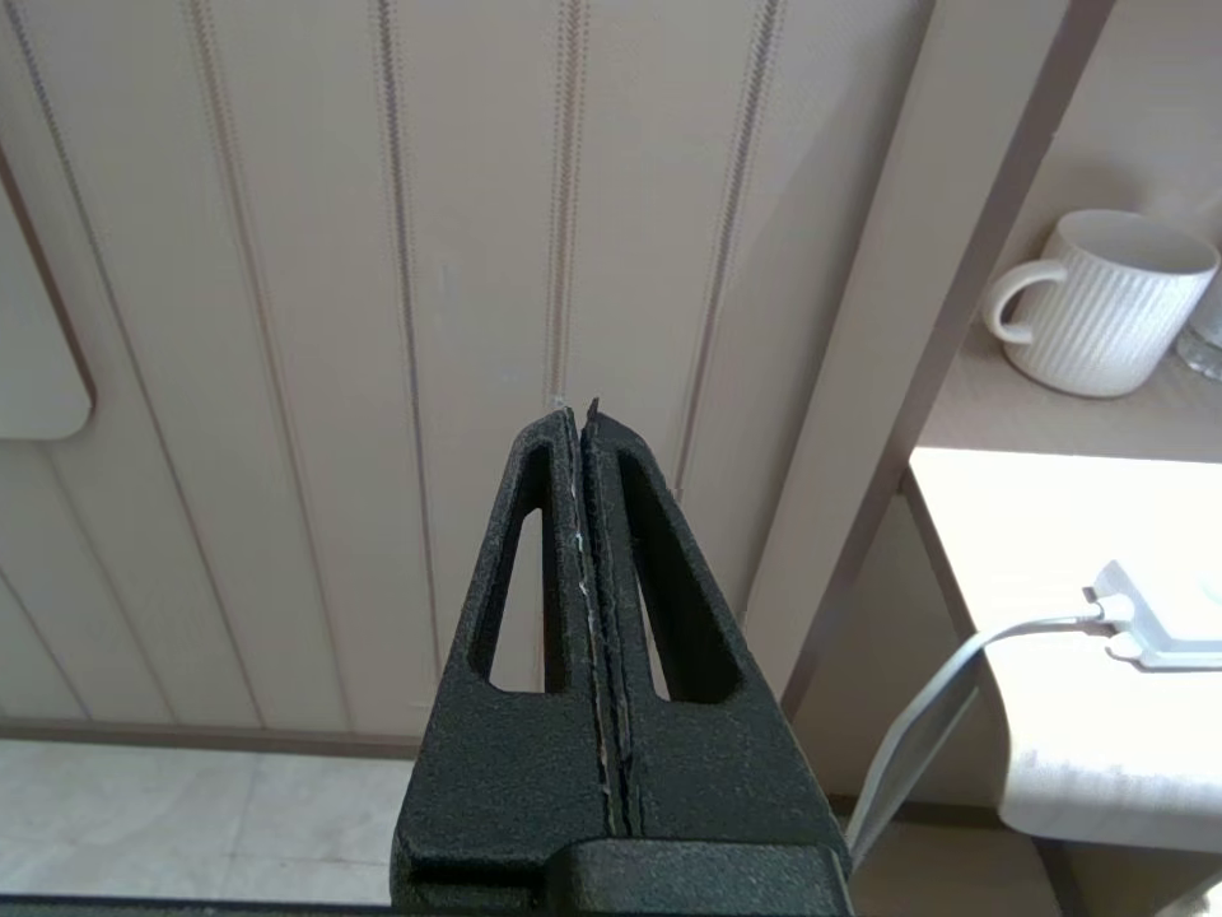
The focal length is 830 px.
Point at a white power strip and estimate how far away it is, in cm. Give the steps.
Position in the image: (1218, 619)
Edges: (1205, 567), (1205, 668)
Size in pixels = 668 − 567 = 101 px
Physical size ≈ 5.1 cm
Depth = focal length × physical size ÷ size in pixels = 830 × 5.1 ÷ 101 = 41.9 cm
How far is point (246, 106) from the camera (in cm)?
52.8
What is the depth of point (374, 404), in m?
0.676
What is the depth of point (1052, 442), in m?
0.514
